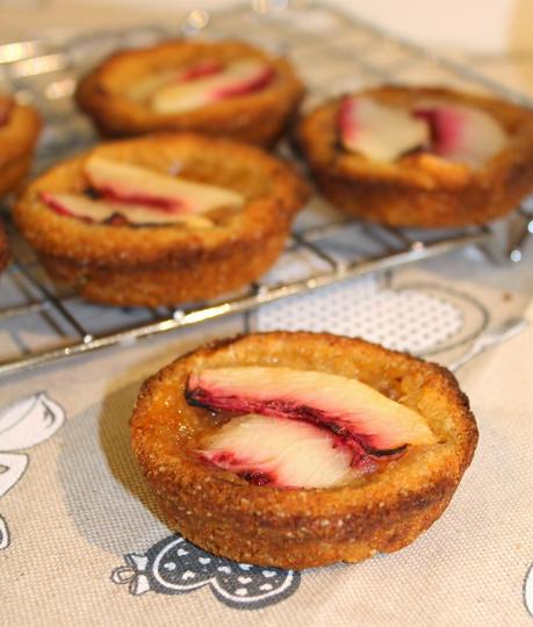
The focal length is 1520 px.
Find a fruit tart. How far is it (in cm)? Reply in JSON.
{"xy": [302, 446], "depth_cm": 36.5}
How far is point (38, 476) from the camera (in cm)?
39.7
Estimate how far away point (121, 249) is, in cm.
44.5
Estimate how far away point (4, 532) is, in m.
0.38
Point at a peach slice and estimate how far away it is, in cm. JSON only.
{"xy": [314, 404], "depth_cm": 37.6}
